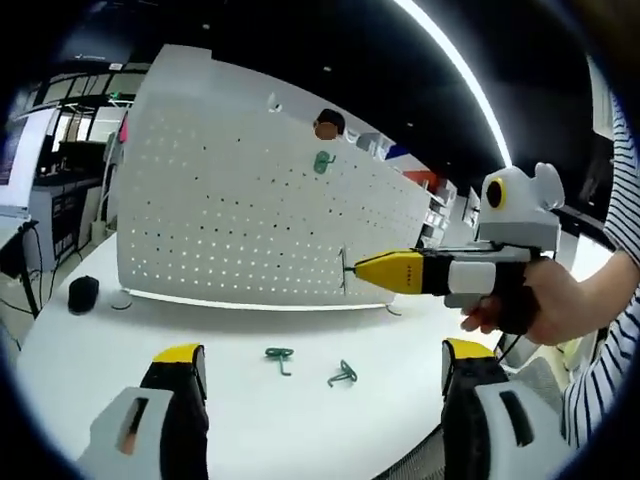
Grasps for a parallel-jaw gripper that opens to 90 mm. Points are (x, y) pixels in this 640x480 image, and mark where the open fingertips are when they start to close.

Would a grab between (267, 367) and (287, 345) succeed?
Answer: Yes

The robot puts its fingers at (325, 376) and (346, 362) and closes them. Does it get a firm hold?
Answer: Yes

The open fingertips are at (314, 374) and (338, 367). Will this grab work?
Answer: No

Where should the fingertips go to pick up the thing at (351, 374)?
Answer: [[334, 387], [357, 367]]

